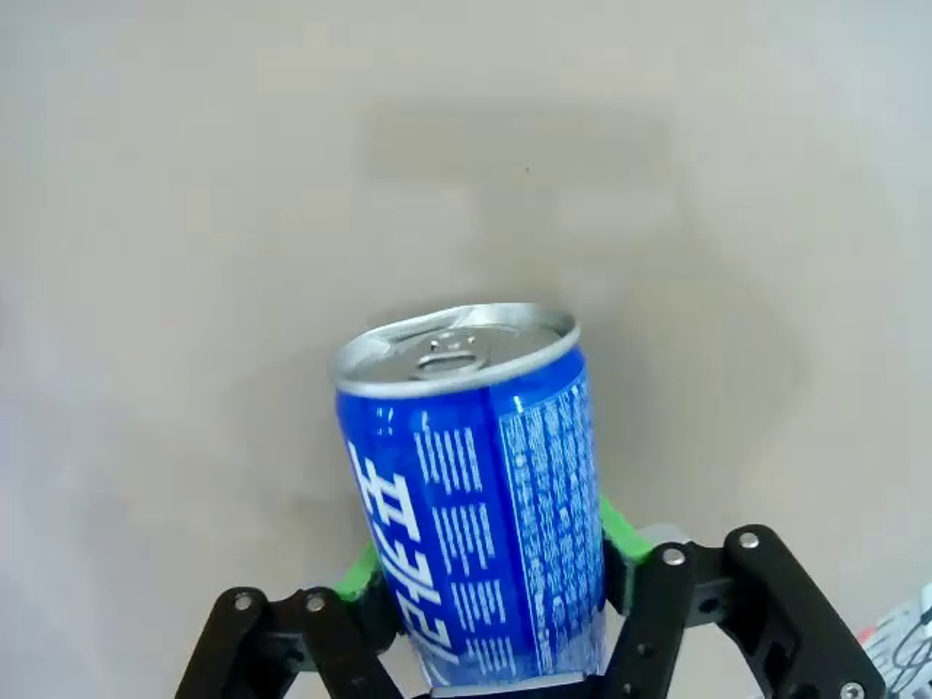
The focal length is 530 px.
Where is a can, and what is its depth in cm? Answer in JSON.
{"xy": [463, 411], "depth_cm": 9.2}
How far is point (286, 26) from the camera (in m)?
0.110
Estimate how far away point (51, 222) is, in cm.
12.2
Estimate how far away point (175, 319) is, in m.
0.132
